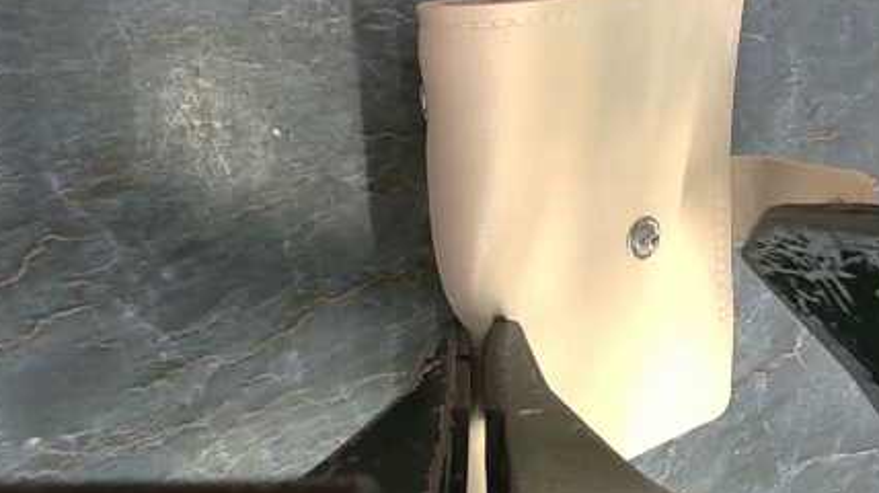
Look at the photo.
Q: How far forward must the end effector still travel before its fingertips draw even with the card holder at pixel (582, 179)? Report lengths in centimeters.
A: It's 2.1 centimeters.
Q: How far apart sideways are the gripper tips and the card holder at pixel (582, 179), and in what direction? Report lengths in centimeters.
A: 1.9 centimeters right, roughly.
